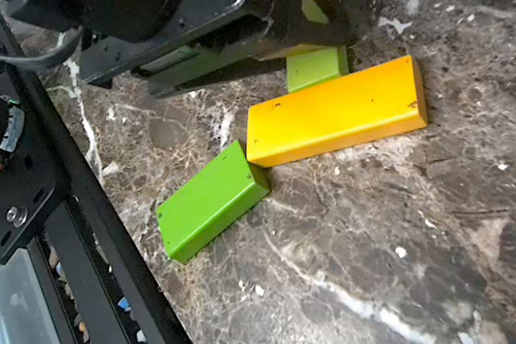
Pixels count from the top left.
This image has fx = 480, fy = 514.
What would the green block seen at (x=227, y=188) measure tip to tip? About 61 millimeters
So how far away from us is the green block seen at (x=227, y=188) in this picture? About 242 millimeters
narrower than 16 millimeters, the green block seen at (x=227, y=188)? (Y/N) N
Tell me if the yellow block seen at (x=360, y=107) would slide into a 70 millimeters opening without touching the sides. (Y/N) Y
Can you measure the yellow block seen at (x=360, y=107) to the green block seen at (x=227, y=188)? About 78 millimeters
